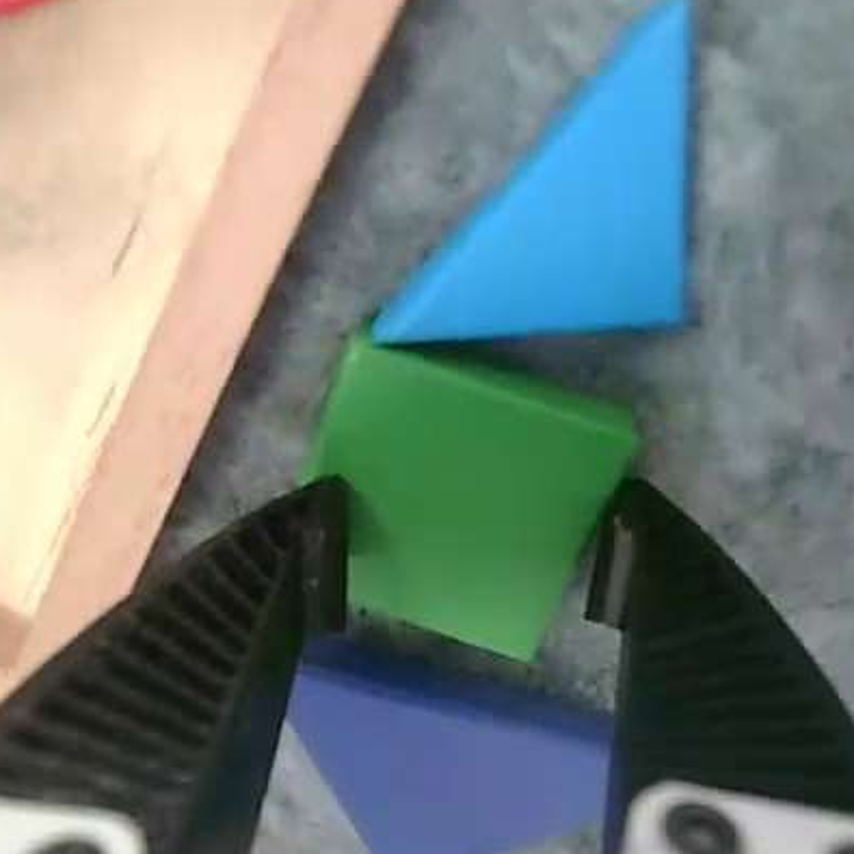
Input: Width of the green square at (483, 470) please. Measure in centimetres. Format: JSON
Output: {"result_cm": 3}
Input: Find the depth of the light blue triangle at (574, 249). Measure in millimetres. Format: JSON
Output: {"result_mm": 107}
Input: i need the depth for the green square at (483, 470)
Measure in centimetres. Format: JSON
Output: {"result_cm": 12}
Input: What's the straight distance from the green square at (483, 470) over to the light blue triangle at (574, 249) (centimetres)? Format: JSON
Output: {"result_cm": 3}
